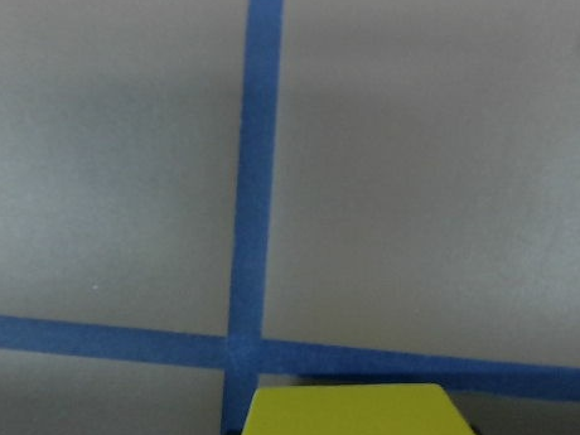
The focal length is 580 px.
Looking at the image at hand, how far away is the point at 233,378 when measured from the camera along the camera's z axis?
0.18 m

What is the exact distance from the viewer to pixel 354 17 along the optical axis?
173 millimetres

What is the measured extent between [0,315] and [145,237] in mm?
52

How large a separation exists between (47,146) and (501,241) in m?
0.14

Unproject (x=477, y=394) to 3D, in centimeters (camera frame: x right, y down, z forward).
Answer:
(5.6, 5.3, 17.2)

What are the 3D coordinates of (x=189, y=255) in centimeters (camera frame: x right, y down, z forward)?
(-3.1, 1.2, 17.8)

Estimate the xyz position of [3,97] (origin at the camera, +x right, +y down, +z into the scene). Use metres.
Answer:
(-0.088, -0.037, 0.183)

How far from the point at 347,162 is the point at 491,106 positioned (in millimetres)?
45

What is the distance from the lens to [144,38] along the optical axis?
7.02 inches

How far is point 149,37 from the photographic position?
0.18 metres

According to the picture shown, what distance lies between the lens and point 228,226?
0.582 feet

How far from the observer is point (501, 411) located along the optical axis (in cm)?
17.2

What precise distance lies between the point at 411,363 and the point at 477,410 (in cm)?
2.4

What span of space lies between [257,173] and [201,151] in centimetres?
1.8

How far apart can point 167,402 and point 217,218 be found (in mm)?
59

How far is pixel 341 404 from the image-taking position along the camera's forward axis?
0.486 feet

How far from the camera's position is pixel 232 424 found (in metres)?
0.18

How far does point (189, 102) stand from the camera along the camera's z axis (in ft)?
0.58
